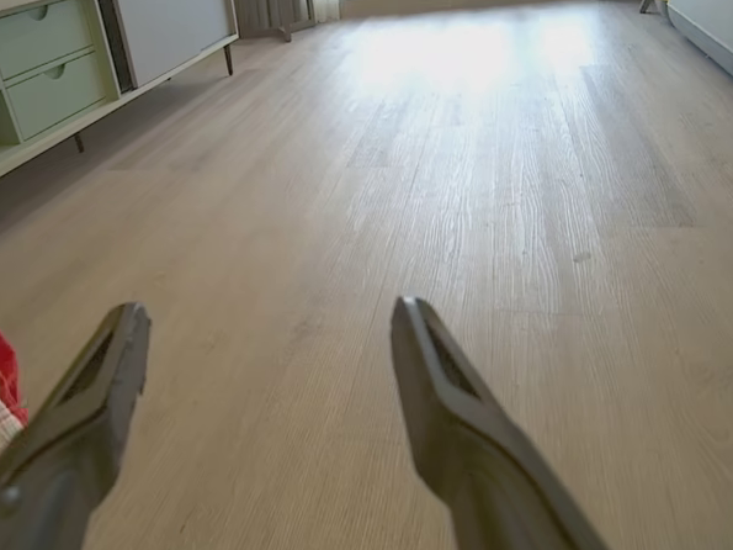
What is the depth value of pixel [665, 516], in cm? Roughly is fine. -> It's roughly 69 cm from the lens.
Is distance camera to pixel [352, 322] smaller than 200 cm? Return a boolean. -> true
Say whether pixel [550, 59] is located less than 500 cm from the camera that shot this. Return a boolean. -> true
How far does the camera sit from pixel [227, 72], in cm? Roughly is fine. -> It's roughly 262 cm from the lens.
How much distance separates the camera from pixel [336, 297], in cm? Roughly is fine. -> Its depth is about 105 cm.
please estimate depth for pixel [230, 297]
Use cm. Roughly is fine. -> Maybe 107 cm.
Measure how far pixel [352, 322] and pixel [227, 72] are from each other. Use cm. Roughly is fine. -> Close to 199 cm.
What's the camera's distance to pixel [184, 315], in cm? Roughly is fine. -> The camera is 103 cm from pixel [184, 315].
